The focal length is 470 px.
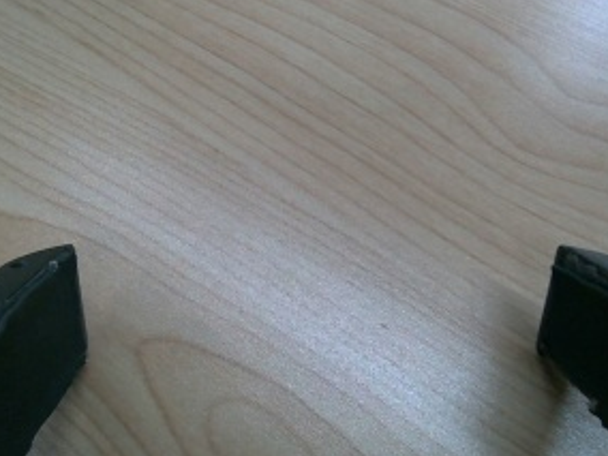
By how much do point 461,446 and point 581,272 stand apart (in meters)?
0.041

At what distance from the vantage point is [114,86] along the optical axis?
0.125 metres

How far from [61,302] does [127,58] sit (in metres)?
0.085

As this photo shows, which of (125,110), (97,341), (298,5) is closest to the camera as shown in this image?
(97,341)

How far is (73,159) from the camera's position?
0.114 meters

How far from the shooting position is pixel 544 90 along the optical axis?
0.134 m

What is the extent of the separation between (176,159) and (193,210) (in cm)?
1.6

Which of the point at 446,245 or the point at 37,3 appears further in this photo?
the point at 37,3

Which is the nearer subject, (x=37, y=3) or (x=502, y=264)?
(x=502, y=264)

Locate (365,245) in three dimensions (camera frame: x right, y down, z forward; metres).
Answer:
(0.014, 0.004, 0.110)

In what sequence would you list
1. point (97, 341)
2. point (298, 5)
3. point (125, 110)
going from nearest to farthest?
1. point (97, 341)
2. point (125, 110)
3. point (298, 5)

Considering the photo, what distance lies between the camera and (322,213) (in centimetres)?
11.3

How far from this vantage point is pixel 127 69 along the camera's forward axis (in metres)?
0.128

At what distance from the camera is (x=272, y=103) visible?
4.97 inches

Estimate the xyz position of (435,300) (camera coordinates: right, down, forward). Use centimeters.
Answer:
(2.9, 1.6, 10.5)

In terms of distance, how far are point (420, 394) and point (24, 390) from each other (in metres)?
0.073

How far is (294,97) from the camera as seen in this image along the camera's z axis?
0.419ft

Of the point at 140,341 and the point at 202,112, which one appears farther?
the point at 202,112

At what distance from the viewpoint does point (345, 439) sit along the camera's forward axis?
9.2 cm

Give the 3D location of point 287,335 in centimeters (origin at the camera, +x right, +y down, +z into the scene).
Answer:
(-0.4, 2.3, 10.0)

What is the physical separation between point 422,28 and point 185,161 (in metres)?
0.082

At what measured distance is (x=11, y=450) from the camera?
0.193 feet

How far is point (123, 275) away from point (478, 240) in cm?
8.3
